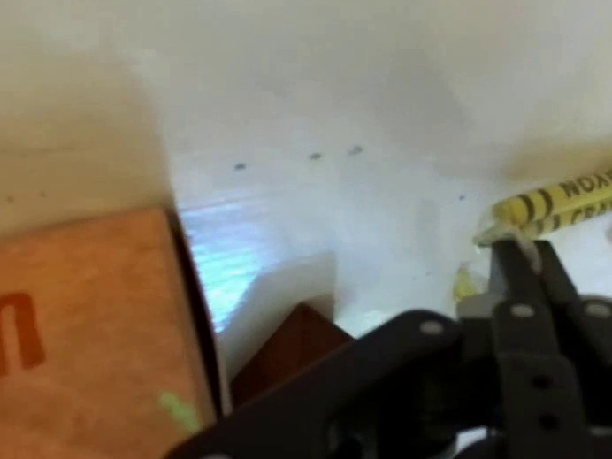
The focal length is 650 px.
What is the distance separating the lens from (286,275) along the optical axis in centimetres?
17.4

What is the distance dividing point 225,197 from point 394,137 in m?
0.038

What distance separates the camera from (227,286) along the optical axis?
6.64 inches

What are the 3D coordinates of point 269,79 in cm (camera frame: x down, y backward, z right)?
(-2.7, -11.7, -0.6)

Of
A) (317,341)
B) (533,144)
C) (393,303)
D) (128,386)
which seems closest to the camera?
(128,386)

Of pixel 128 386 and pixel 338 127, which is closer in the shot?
pixel 128 386

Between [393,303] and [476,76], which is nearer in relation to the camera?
[476,76]

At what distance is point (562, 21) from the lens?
0.127 metres

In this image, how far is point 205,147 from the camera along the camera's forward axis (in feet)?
0.415

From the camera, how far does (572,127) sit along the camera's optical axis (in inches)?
6.30

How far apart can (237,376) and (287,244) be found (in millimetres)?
62

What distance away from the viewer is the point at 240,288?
0.172m

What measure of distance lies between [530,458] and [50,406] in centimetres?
7.4

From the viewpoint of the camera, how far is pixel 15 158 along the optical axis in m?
0.116

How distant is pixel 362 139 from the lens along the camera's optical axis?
0.138 metres

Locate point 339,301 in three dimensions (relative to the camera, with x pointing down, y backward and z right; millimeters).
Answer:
(22, -196, 10)

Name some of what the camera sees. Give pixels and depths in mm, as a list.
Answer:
- crayon (600, 189): 172 mm

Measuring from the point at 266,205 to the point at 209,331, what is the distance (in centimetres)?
3.4
